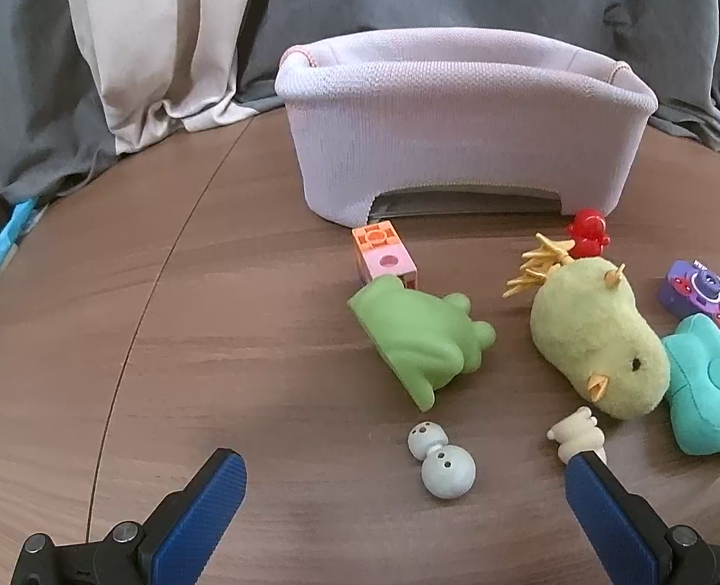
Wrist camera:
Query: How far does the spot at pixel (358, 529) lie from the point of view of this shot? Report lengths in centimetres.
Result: About 12.5 centimetres
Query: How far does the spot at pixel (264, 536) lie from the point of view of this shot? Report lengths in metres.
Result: About 0.127 metres
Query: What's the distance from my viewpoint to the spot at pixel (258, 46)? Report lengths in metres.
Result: About 0.420 metres
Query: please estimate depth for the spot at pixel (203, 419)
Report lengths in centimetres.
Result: About 16.9 centimetres
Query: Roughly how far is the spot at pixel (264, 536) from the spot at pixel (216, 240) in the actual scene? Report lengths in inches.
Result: About 8.2 inches
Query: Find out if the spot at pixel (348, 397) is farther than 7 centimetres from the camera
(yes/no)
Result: Yes
